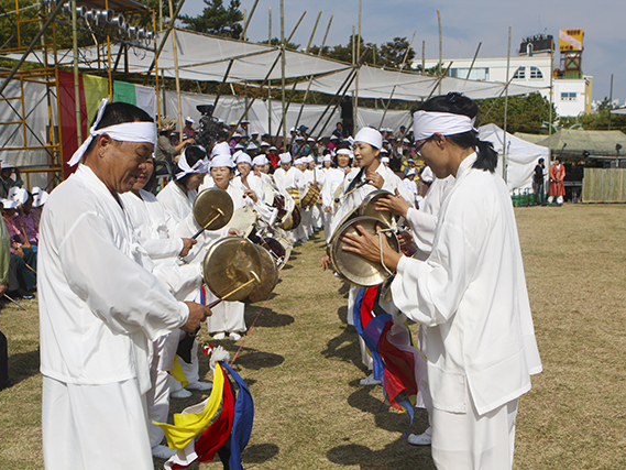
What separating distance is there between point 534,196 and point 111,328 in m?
26.6

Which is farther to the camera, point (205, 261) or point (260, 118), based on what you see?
point (260, 118)

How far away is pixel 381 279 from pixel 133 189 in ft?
8.98

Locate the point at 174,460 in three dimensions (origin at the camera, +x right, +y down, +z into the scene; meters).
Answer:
(-0.72, 1.16, 3.00)

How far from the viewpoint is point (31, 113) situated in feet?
40.3

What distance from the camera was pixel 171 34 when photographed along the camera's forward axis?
499 inches

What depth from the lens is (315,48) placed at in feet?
127

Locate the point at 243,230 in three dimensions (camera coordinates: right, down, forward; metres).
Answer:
(-0.78, -0.05, 6.55)

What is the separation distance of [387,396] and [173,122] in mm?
8592

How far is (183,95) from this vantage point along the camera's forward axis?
56.4ft

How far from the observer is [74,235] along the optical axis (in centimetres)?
229

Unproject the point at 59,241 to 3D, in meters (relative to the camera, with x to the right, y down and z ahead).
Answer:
(-1.01, 0.03, 2.32)

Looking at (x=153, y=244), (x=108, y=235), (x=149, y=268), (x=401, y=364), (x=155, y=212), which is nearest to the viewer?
(x=108, y=235)

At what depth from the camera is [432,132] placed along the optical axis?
2.76 metres

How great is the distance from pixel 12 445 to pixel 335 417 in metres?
2.41

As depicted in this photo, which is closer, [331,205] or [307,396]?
[307,396]

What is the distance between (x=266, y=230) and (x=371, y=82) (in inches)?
471

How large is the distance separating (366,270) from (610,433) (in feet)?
8.64

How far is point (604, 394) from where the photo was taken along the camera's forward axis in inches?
195

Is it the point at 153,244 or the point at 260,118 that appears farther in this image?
the point at 260,118

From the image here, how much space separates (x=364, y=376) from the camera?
555 cm

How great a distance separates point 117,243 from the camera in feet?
8.17

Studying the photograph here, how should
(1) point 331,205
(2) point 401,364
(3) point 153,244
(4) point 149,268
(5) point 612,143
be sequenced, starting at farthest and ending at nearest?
(5) point 612,143 > (1) point 331,205 > (3) point 153,244 > (2) point 401,364 > (4) point 149,268
